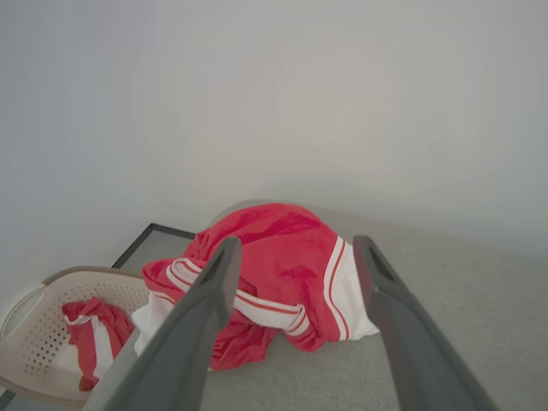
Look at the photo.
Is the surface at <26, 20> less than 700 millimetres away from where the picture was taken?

yes

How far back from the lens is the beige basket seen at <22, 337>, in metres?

0.549 metres

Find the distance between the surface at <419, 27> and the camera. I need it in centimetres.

35.2 centimetres

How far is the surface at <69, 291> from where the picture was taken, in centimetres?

62.6 centimetres

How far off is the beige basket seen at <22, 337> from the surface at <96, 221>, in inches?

10.3 inches

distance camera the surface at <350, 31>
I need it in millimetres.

384 millimetres

